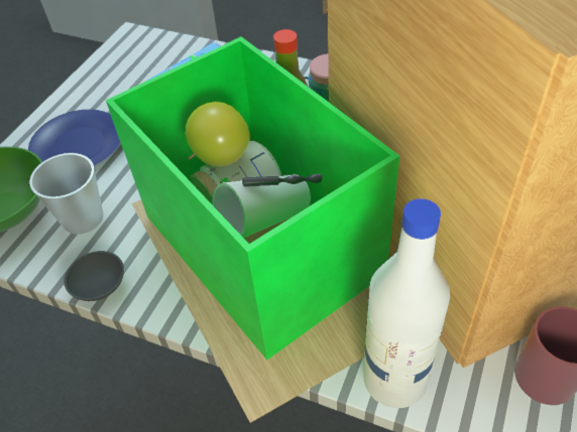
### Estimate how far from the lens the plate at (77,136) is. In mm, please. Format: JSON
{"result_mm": 1037}

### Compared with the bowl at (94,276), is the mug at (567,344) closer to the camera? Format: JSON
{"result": true}

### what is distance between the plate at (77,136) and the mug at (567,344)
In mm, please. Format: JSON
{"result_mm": 803}

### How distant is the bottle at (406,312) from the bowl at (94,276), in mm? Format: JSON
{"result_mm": 470}

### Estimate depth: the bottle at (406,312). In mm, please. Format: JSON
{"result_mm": 560}

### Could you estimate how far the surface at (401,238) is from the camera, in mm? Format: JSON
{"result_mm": 523}

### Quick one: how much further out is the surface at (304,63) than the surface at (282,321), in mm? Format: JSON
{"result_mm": 420}

